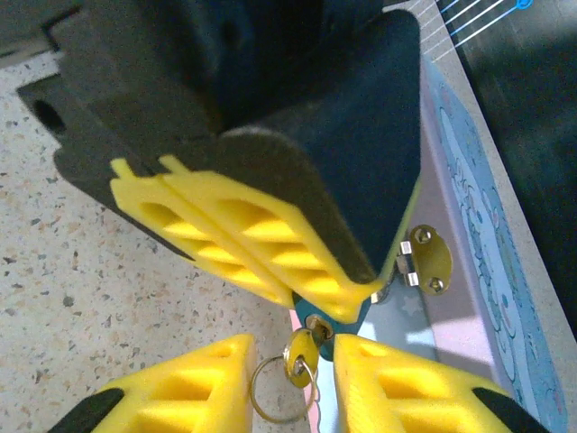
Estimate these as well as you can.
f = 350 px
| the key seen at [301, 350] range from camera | 3.5 inches |
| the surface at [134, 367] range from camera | 5.2 inches |
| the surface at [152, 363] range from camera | 5.3 inches |
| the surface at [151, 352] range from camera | 5.4 inches |
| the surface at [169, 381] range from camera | 2.8 inches |
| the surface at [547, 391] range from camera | 6.0 inches |
